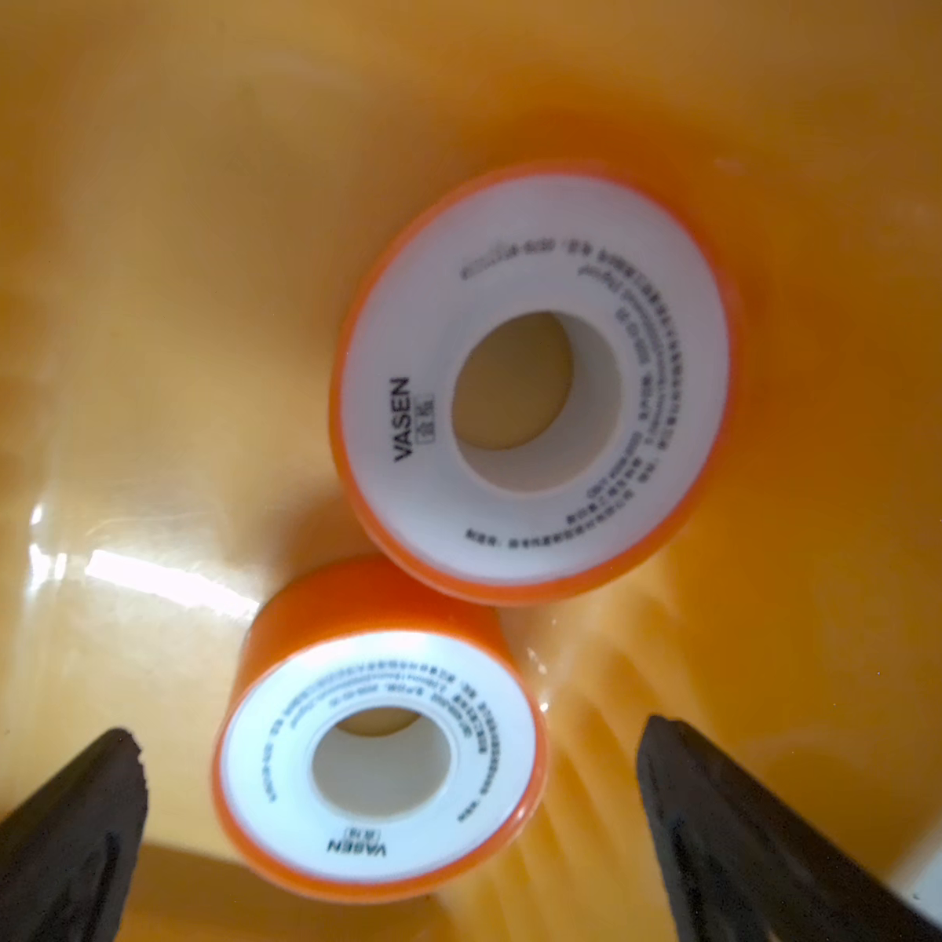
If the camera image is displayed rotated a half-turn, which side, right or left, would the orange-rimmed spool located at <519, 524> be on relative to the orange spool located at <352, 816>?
Left
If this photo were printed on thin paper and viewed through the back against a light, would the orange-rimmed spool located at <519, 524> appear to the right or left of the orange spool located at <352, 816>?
Left
